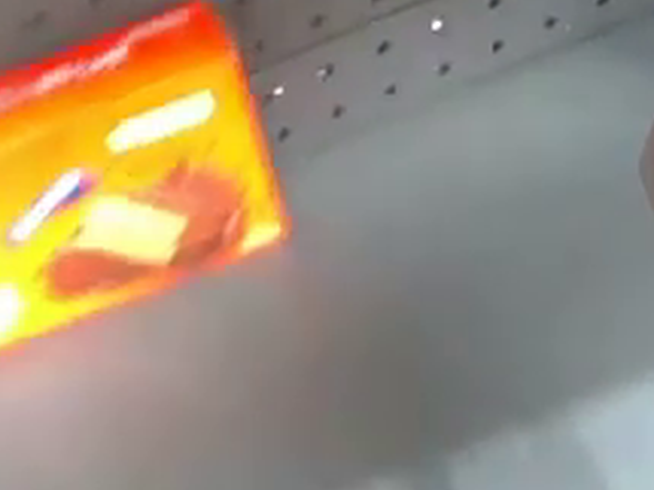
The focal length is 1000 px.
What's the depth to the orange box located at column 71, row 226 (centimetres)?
About 36.3 centimetres.
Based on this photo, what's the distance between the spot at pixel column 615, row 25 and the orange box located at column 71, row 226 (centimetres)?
Looks like 25.5 centimetres.
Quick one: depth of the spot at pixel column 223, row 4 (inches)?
Estimated at 14.6 inches.
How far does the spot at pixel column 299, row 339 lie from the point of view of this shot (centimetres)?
It's roughly 38.4 centimetres from the lens.
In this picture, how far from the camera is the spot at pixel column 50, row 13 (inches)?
Roughly 13.5 inches.
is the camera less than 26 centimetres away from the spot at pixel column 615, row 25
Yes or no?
no
